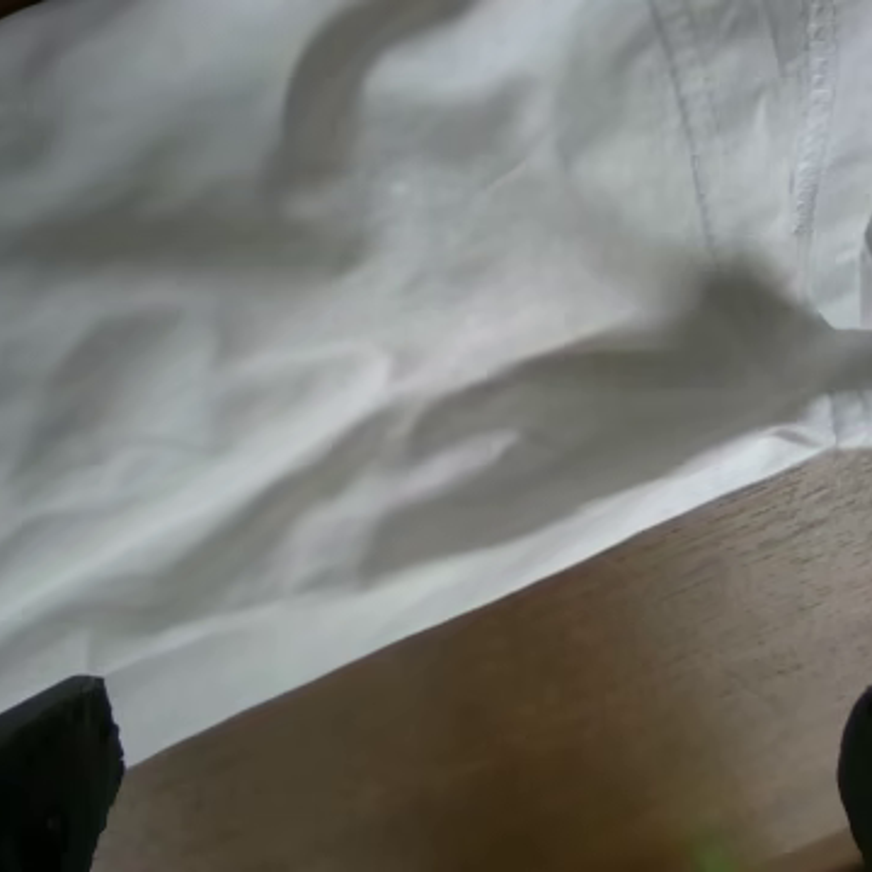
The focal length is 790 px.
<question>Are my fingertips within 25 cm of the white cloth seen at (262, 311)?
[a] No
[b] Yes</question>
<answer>[b] Yes</answer>
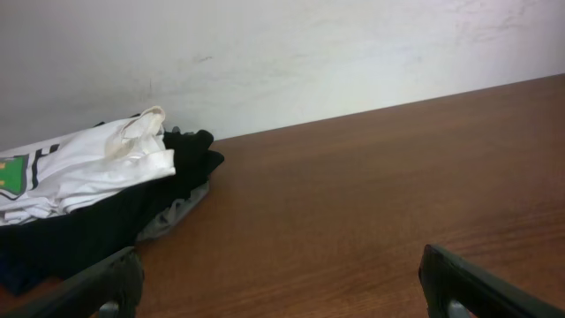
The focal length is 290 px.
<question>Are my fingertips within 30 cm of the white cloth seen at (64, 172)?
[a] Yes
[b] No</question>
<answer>[b] No</answer>
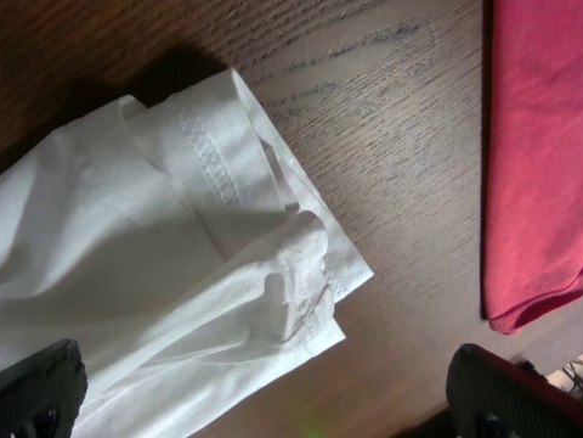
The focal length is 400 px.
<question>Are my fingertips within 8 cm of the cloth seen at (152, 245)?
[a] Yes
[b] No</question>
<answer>[a] Yes</answer>
